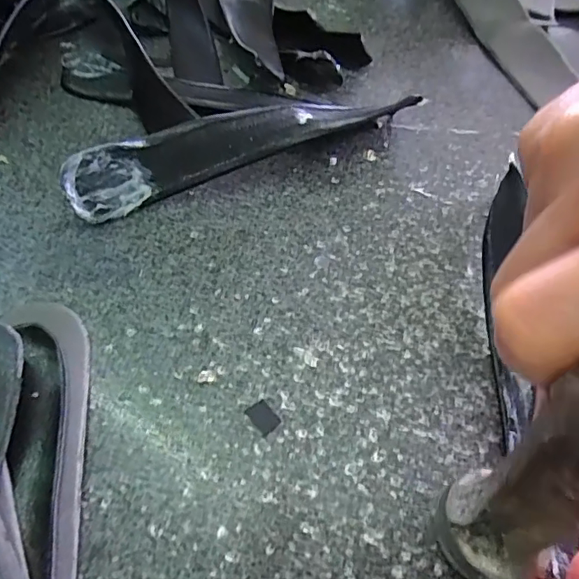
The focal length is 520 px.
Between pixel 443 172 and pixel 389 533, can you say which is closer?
pixel 389 533

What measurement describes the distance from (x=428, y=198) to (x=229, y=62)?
0.14m

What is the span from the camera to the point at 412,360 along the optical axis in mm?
186

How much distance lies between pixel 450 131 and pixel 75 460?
23.0 cm

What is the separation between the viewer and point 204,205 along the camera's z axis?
22.7 centimetres

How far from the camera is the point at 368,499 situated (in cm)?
15.6

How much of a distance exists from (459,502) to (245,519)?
60 mm

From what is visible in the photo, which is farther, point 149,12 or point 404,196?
point 149,12

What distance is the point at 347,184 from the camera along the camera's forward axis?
0.789ft

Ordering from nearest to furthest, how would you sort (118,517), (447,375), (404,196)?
(118,517)
(447,375)
(404,196)

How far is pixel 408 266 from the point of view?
213 millimetres

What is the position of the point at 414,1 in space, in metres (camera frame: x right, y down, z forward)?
(0.088, -0.202, 0.367)

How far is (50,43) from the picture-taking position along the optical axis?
0.29 metres

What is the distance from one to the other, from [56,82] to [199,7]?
0.313ft

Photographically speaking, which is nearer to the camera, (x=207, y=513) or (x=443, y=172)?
(x=207, y=513)

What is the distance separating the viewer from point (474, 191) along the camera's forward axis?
9.57 inches

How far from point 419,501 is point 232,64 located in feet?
0.80

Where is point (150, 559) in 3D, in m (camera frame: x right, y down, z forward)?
(-0.038, 0.074, 0.143)

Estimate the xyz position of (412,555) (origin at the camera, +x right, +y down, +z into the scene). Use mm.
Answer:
(35, 75, 148)

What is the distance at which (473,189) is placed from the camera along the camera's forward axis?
244 mm

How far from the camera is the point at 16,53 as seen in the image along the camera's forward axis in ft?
0.94

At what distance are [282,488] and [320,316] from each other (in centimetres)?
6.4

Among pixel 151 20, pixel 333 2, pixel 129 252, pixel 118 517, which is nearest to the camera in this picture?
pixel 118 517
